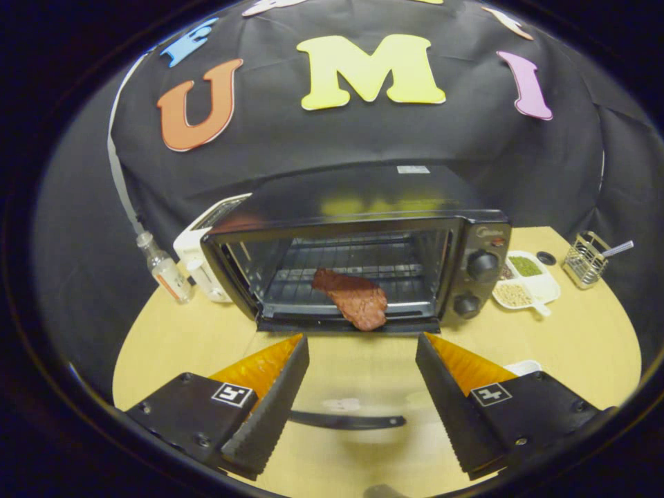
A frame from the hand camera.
I'd like the distance from the camera to pixel (343, 313).
0.263 meters
Estimate depth: pixel (270, 153).
0.482 meters
How far does pixel (471, 282) lie from the point of view of this shot?
0.202 meters
What's the depth of pixel (179, 198) in this frame?
0.539 meters
What's the depth to pixel (232, 239)?
0.219 meters
How much distance separates the camera from pixel (271, 310)?
0.304 meters
What's the camera depth reading for pixel (357, 286)?
0.285 meters
